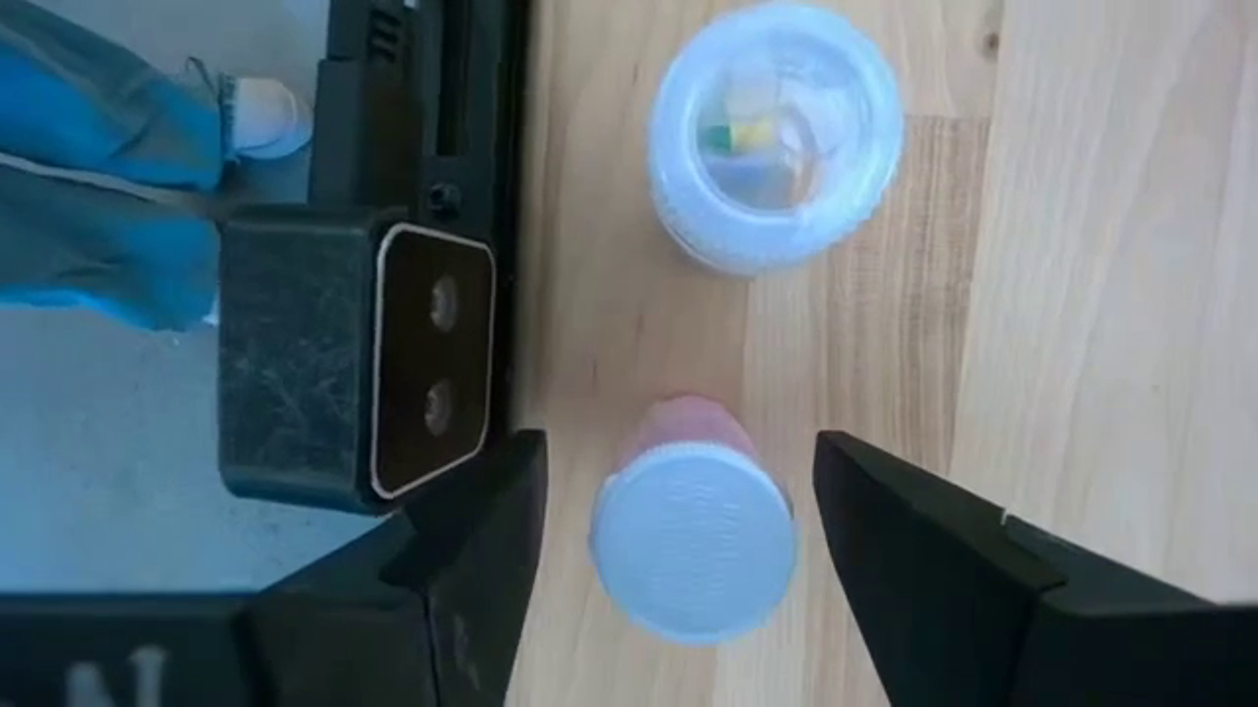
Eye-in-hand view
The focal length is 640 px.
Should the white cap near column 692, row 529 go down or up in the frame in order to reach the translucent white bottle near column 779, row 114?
up
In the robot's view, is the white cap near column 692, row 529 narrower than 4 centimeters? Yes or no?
yes
